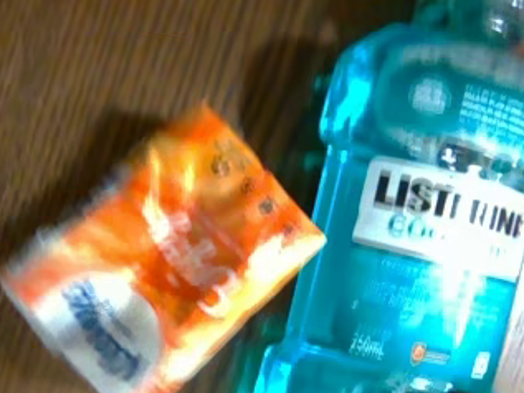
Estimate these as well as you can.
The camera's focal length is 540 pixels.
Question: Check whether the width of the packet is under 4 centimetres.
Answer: no

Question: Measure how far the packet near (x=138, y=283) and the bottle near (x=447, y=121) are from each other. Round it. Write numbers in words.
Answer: ten centimetres

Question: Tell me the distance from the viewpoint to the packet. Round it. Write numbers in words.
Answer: fifteen centimetres

